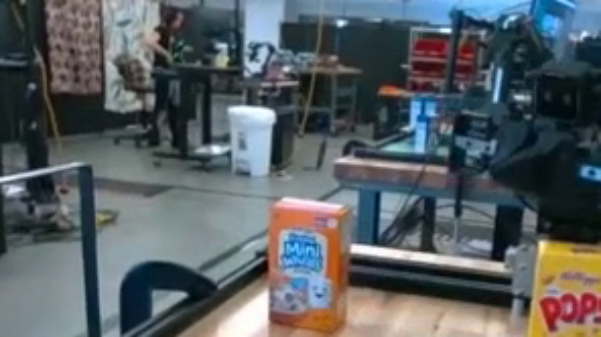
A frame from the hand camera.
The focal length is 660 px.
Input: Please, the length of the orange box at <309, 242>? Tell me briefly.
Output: Somewhere around 5.1 inches.
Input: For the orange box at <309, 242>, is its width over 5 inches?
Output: No
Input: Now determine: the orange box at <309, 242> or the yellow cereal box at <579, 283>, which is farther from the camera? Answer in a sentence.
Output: The farther one is the orange box.
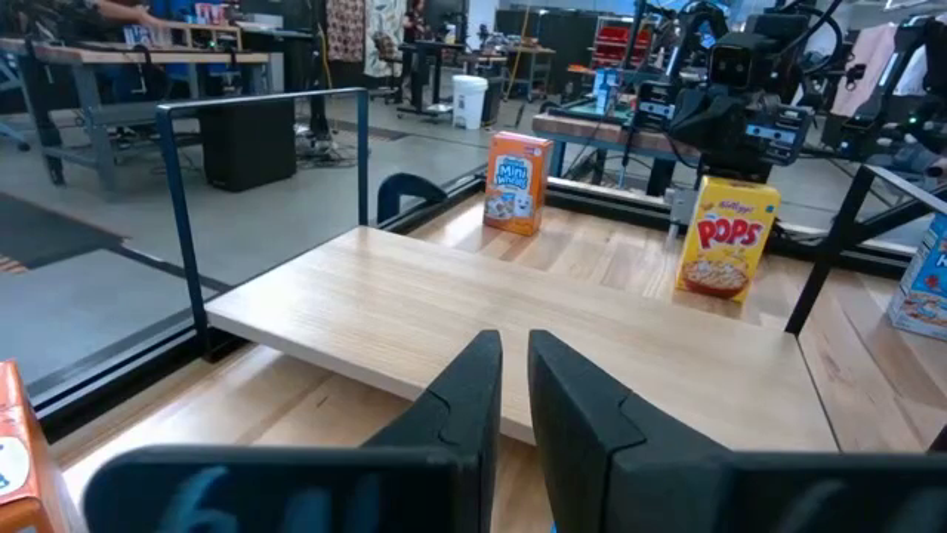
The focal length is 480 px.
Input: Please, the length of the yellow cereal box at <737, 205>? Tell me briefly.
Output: Somewhere around 4.9 inches.
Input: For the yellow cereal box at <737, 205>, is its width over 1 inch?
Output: Yes
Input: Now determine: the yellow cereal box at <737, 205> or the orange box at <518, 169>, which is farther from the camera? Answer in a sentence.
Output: The farther one is the orange box.
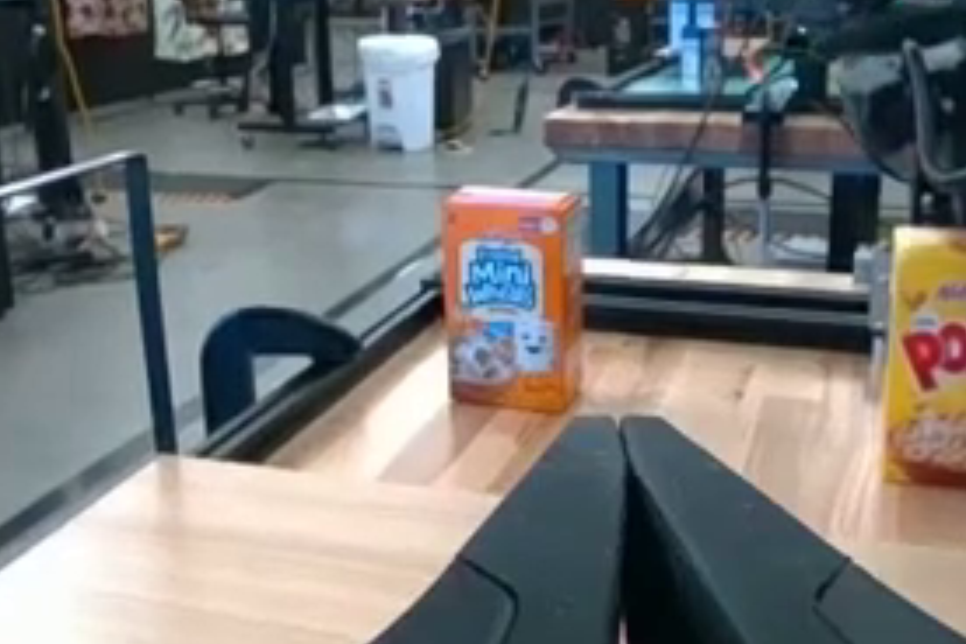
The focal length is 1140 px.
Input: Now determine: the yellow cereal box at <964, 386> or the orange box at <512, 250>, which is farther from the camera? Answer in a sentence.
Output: The farther one is the orange box.
